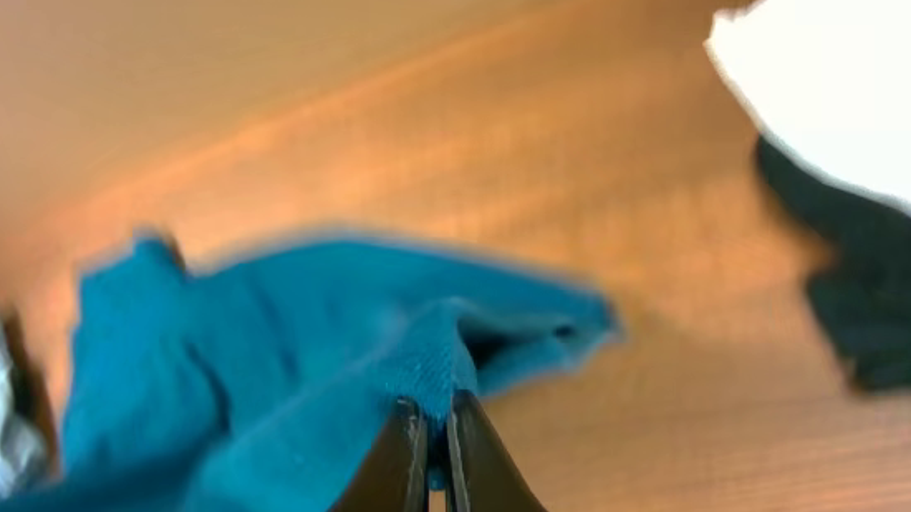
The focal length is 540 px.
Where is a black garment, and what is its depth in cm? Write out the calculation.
Position in the image: (893, 297)
Edges: (831, 338), (897, 211)
Size in pixels = √((897 - 831)² + (338 - 211)²) = 143 px
Physical size ≈ 10.9 cm
Depth = focal length × physical size / size in pixels = 540 × 10.9 / 143 = 41.2 cm
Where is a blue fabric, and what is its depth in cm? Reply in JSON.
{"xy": [249, 363], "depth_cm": 56.1}
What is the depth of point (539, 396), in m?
0.446
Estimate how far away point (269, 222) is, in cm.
63.0
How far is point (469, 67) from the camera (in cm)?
61.8
